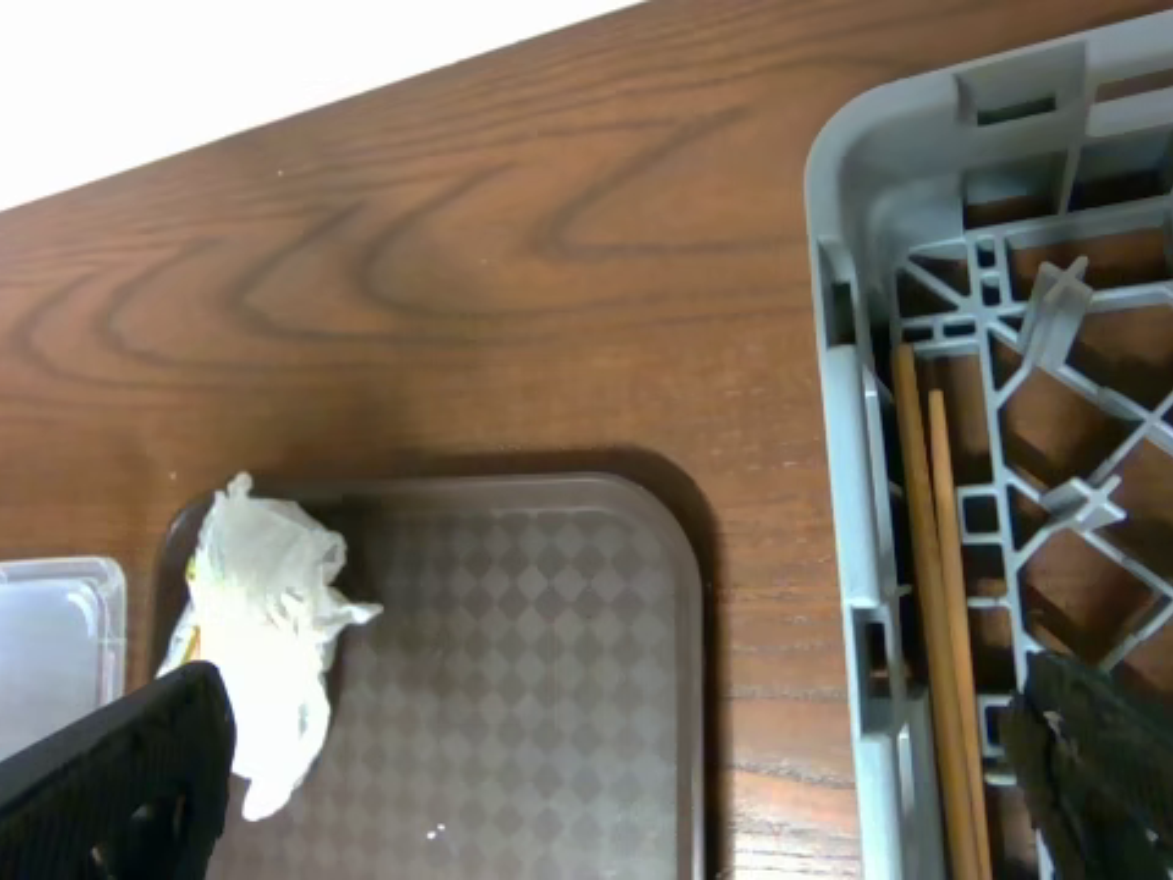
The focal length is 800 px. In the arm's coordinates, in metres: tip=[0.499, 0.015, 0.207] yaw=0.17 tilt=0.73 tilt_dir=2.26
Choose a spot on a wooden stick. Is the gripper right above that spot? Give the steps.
Wooden stick: at (905, 382)
Going straight down, the gripper lands at: (852, 633)
Offset right in the picture ≈ 0.025 m
Offset up in the picture ≈ 0.086 m
Picture right, in the arm's axes = (cos(yaw), sin(yaw)) = (cos(0.17), sin(0.17)) = (0.986, 0.169)
Picture up, in the arm's axes = (-sin(yaw), cos(yaw)) = (-0.169, 0.986)
Move = offset right * picture right + offset up * picture up = 0.025 * (0.986, 0.169) + 0.086 * (-0.169, 0.986) = (0.010, 0.089) m
Target = tip + move = (0.499, 0.015) + (0.010, 0.089) = (0.509, 0.104) m
Length of the move = sqrt(0.010^2 + 0.089^2) = 0.090 m
Lined up (within 0.02 m)? 0.090 >= 0.02, so no
